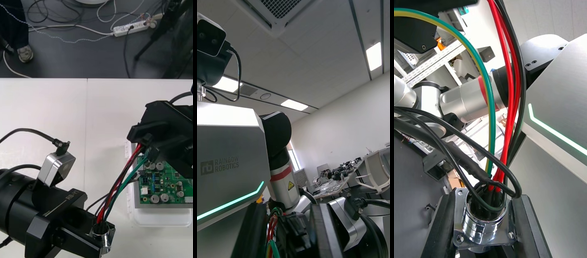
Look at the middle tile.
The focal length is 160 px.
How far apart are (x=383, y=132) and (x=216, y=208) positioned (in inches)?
197.64

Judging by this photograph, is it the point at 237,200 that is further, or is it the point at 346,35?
the point at 346,35

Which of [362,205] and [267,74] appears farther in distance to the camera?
[267,74]

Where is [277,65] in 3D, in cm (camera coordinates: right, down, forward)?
(-28.3, -110.4, 279.6)

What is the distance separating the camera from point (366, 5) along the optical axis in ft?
7.32

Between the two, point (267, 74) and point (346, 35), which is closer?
point (346, 35)

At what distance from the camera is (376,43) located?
3130mm

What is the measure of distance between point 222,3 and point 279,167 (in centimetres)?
187.5

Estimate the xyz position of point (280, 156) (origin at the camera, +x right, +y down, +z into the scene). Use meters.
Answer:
(-0.035, 0.075, 0.434)

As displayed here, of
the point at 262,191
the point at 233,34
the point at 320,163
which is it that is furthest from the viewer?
the point at 320,163

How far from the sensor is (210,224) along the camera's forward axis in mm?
187

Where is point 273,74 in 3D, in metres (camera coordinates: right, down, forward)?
(-0.382, -1.023, 3.021)

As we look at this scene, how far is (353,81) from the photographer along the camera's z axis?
14.899 feet

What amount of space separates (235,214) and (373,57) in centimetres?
424.3

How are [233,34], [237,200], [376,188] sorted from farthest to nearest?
[376,188] → [233,34] → [237,200]

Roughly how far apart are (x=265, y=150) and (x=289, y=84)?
11.460ft

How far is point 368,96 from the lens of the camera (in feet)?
15.92

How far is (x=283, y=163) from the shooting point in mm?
440

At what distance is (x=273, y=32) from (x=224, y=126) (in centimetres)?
217.5

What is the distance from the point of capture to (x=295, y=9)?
1822 millimetres

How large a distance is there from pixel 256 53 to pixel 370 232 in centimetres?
257.2

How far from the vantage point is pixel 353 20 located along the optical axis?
2.39m

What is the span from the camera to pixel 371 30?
2.76m
